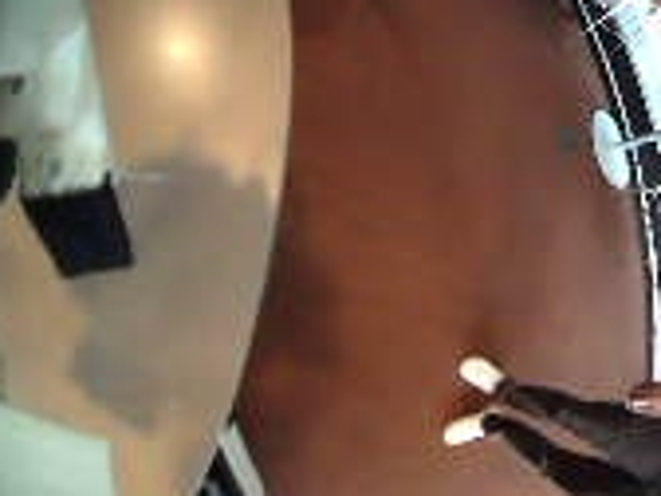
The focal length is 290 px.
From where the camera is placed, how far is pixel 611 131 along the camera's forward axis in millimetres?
1391

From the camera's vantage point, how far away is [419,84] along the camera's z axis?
1.108 m

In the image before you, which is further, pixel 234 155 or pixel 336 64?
pixel 336 64

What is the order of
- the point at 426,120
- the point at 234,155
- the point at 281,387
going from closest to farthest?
the point at 234,155, the point at 281,387, the point at 426,120

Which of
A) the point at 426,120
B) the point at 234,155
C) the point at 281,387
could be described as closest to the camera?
the point at 234,155

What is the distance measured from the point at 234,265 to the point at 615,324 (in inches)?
89.70

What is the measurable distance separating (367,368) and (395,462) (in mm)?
436

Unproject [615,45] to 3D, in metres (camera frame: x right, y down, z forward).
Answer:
(2.219, -1.716, 1.308)

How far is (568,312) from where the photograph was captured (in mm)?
1223

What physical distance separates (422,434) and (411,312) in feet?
1.704

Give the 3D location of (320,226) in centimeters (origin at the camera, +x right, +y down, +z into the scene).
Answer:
(-3.5, -7.1, 100.6)

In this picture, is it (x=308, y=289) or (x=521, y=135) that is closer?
(x=308, y=289)

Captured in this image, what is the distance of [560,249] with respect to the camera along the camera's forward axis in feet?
4.032

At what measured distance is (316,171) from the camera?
1.012 metres

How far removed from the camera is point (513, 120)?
121.0 centimetres

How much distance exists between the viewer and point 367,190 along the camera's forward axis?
1045 mm

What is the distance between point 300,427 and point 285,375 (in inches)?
7.70

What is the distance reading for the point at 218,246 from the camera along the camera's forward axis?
204 millimetres

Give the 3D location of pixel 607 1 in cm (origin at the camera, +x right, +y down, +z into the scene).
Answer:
(205.2, -203.0, 114.4)

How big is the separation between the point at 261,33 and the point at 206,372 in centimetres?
25.5

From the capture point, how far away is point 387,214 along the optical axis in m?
1.055

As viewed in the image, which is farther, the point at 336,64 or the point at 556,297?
the point at 556,297

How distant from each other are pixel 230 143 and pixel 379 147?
3.082ft
